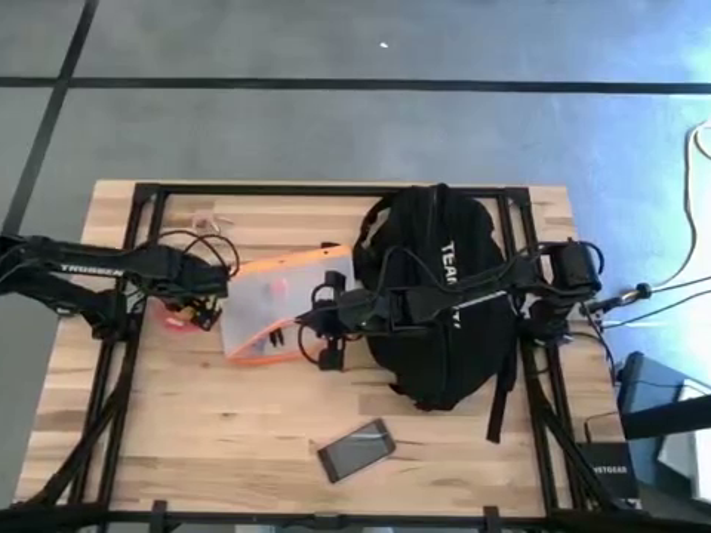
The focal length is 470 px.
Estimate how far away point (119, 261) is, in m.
0.751
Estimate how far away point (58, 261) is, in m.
0.699
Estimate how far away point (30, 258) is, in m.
0.681
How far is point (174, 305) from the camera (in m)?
0.898
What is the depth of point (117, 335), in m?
0.951
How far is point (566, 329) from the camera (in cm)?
89.4
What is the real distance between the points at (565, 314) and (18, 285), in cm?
90.2
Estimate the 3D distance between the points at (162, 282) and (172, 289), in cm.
2.4
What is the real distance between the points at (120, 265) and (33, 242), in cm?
12.4
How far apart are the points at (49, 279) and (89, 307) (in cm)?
9.5
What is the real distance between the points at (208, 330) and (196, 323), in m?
0.028
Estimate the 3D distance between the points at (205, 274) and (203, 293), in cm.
3.9
